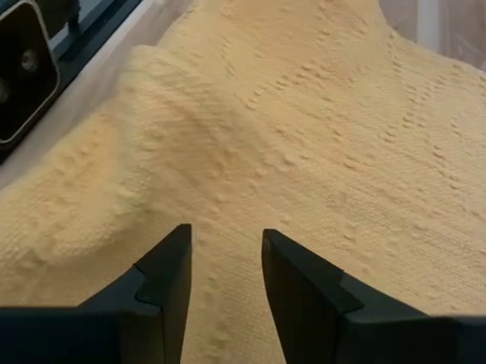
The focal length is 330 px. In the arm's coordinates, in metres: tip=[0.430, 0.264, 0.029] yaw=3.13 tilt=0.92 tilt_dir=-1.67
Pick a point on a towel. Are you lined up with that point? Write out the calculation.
Towel: at (222, 216)
Spot straight below the gripper: (215, 262)
Error right in the picture ≈ 0.004 m
Error up in the picture ≈ 0.019 m
Picture right, in the arm's axes = (cos(yaw), sin(yaw)) = (cos(3.13), sin(3.13)) = (-1.000, 0.012)
Picture up, in the arm's axes = (-sin(yaw), cos(yaw)) = (-0.012, -1.000)
Move = error right × picture right + error up × picture up = 0.004 × (-1.000, 0.012) + 0.019 × (-0.012, -1.000) = (-0.004, -0.019) m
Target = tip + move = (0.430, 0.264) + (-0.004, -0.019) = (0.426, 0.245) m
Distance to move = √((-0.004)² + (-0.019)²) = 0.019 m
Lined up (within 0.02 m)? 0.019 < 0.02, so yes
